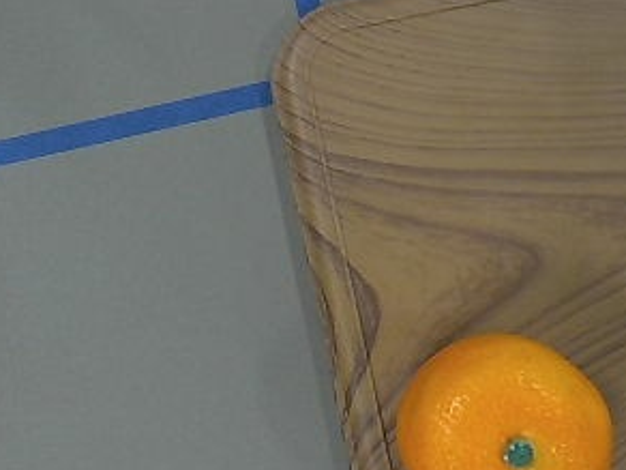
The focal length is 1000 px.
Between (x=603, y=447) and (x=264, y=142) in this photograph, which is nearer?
(x=603, y=447)

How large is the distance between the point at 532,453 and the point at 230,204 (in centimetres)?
15.0

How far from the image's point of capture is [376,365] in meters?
0.378

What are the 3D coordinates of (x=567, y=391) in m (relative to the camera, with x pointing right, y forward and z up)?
(0.084, 0.329, -0.052)

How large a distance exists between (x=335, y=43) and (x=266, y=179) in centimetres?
5.9

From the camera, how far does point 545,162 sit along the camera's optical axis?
1.254 ft

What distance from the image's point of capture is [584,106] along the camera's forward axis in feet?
1.259

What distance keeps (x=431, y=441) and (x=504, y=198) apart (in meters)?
0.102

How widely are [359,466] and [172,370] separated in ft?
0.263

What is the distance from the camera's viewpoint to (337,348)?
1.246ft

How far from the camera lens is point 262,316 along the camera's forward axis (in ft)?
1.280

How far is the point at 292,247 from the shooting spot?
1.287ft

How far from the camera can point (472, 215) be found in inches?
15.01

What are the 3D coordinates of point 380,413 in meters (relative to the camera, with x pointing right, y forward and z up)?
(0.025, 0.377, -0.067)

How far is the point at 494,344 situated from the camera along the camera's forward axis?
343mm

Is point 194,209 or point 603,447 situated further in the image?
point 194,209

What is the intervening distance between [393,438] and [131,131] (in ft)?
0.514

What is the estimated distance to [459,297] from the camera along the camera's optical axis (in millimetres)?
379

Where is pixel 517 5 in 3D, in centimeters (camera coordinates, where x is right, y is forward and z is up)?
(8.1, 38.7, 9.0)

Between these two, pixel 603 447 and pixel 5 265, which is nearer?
pixel 603 447

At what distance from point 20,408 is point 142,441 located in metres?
0.048
